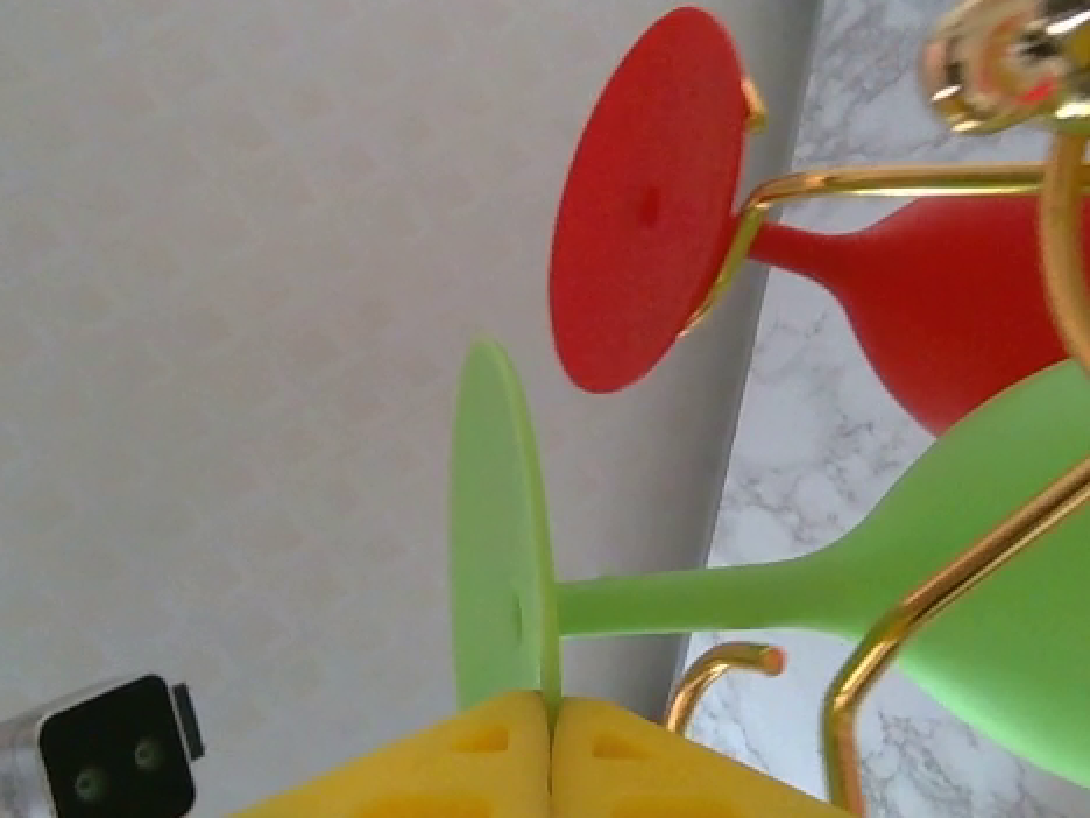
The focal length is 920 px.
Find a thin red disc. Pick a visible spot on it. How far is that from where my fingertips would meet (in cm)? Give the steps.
Where the fingertips would meet: pixel (550, 746), depth ≈ 9.3 cm
Thin red disc: pixel (650, 185), depth ≈ 18.2 cm
Forward = object depth - fingertip depth = 18.2 - 9.3 = 8.9 cm
Right of the fingertips ≈ 2.1 cm
Down from the fingertips ≈ -7.7 cm
Distance = √(forward² + right² + down²) = √(8.9² + 2.1² + (-7.7)²) = 12.0 cm
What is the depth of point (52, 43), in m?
0.567
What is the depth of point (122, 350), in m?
0.596
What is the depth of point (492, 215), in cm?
68.4
